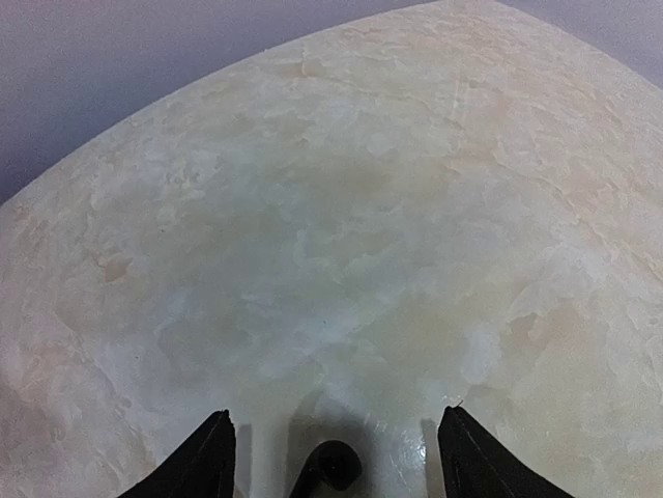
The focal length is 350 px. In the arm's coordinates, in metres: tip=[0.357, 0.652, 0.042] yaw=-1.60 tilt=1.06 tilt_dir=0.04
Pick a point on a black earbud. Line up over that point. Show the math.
Black earbud: pixel (333, 464)
Going straight down, the gripper lands at: (347, 437)
Offset right in the picture: about -0.005 m
Offset up in the picture: about -0.010 m
Picture right, in the arm's axes = (cos(yaw), sin(yaw)) = (cos(-1.60), sin(-1.60)) = (-0.029, -1.000)
Picture up, in the arm's axes = (-sin(yaw), cos(yaw)) = (1.000, -0.029)
Move = offset right * picture right + offset up * picture up = -0.005 * (-0.029, -1.000) + (-0.010) * (1.000, -0.029) = (-0.010, 0.005) m
Goal = tip + move = (0.357, 0.652) + (-0.010, 0.005) = (0.347, 0.657) m
Distance to move = sqrt((-0.010)^2 + 0.005^2) = 0.011 m
Lined up already (within 0.02 m)? 0.011 < 0.02, so yes
